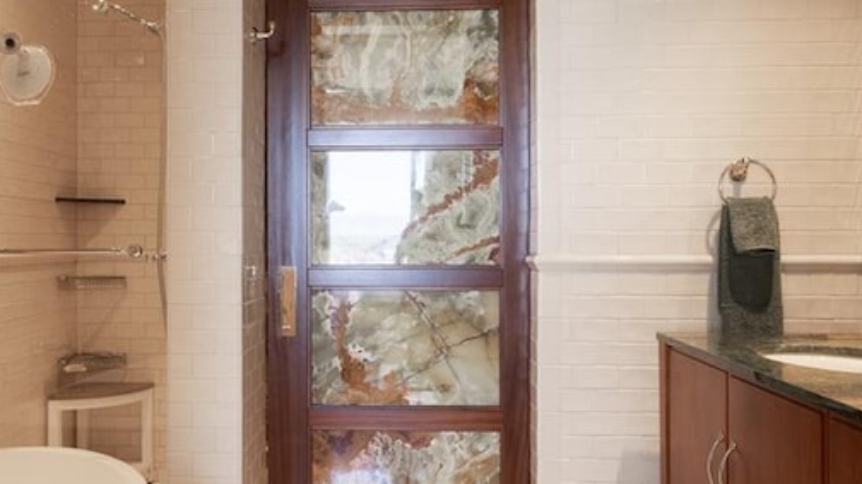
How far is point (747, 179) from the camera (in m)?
2.387
